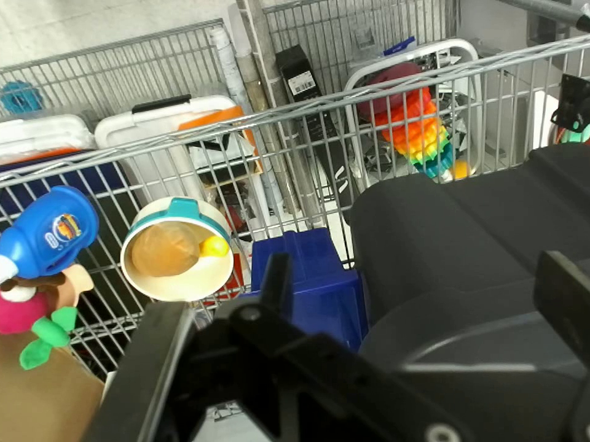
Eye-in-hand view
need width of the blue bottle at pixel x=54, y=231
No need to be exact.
69mm
